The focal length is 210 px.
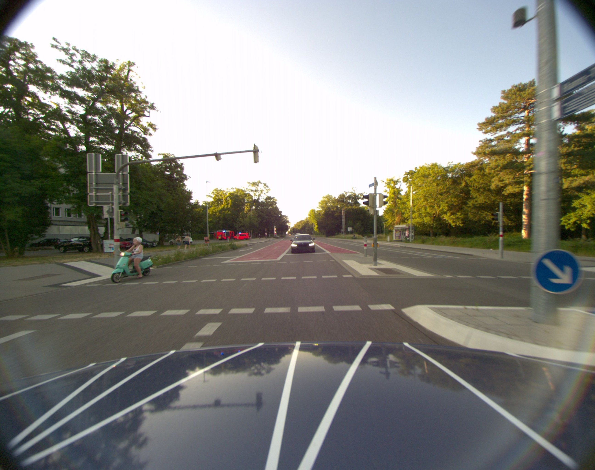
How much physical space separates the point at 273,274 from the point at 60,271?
10.9 metres

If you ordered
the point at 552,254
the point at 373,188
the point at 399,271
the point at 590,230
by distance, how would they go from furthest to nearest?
the point at 590,230 > the point at 552,254 > the point at 373,188 > the point at 399,271

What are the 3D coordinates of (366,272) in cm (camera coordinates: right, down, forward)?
(273, 141, 836)

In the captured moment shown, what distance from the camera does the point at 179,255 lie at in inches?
547

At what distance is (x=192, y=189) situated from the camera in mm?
26975

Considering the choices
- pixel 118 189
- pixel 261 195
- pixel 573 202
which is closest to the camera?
pixel 118 189

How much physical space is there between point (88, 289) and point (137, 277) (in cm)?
141

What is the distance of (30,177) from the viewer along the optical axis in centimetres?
1619

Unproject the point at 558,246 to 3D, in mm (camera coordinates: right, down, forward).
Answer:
(18636, 632, 14994)

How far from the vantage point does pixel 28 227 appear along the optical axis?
16.1 meters

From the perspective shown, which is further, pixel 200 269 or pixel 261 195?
pixel 261 195

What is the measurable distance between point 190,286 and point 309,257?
8118 millimetres

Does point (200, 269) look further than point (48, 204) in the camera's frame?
No

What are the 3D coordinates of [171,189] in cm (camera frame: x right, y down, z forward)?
(-1897, -705, 3117)

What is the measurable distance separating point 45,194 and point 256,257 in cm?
1613

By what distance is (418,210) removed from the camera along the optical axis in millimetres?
46247

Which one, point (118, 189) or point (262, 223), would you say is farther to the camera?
point (262, 223)

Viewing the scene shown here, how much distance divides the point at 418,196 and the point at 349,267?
3960 centimetres

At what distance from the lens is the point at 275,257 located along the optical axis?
49.2 feet

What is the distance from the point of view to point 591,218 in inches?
1426

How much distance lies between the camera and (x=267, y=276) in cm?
836

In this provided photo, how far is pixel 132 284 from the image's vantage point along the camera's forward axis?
7865 mm

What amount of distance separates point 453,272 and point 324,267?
17.7ft
